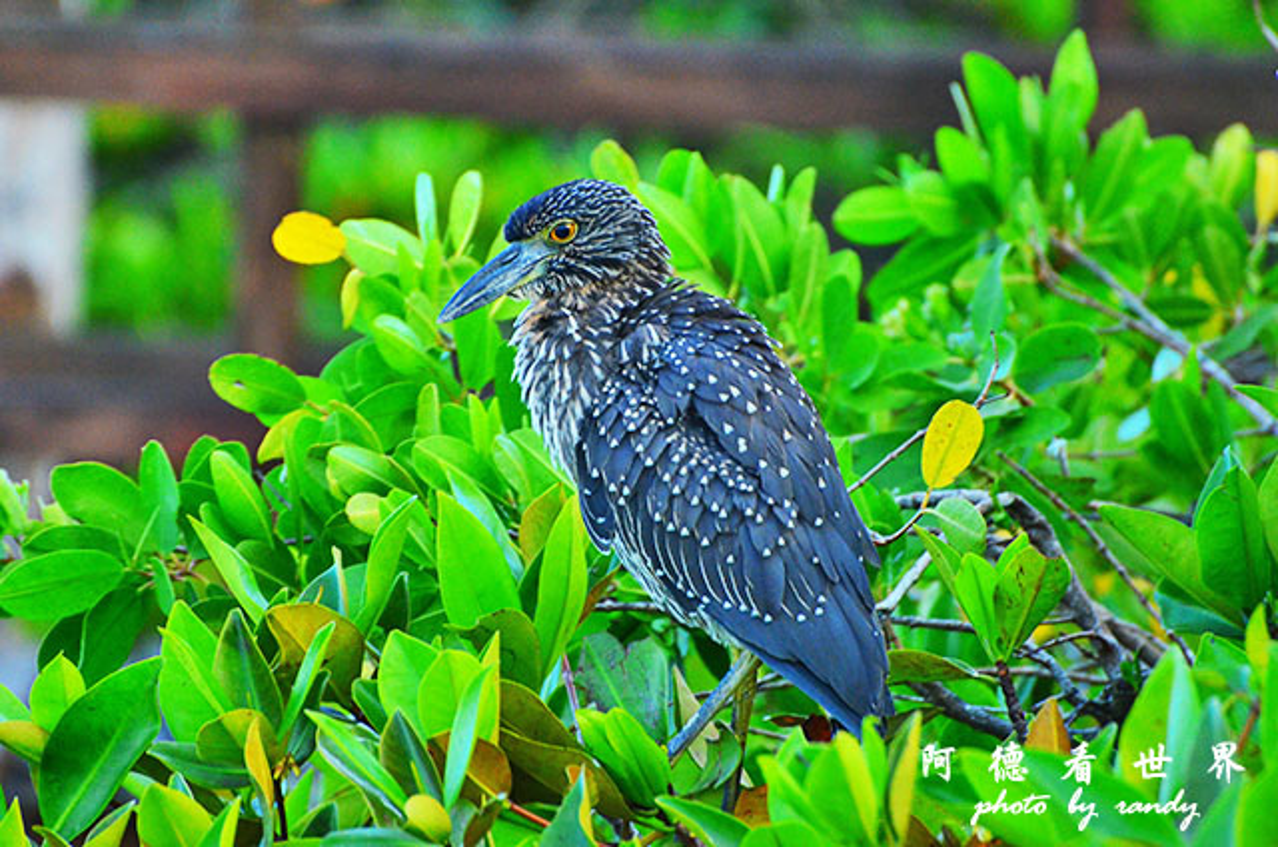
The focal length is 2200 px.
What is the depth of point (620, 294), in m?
1.65
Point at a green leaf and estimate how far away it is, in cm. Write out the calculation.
Location: (562, 586)
Edges: (546, 676), (574, 498)
Size in the image = √((574 - 546)² + (676 - 498)²) = 180 px
Real size ≈ 10.5 cm
Depth = focal length × real size / size in the image = 2200 × 10.5 / 180 = 128.3 cm
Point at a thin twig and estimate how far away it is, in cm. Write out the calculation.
Location: (1099, 546)
Edges: (1001, 450), (1193, 662)
Size in the image = √((1193 - 1001)² + (662 - 450)²) = 286 px
Real size ≈ 19.4 cm
Depth = focal length × real size / size in the image = 2200 × 19.4 / 286 = 149.2 cm
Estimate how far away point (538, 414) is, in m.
1.57
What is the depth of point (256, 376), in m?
1.59
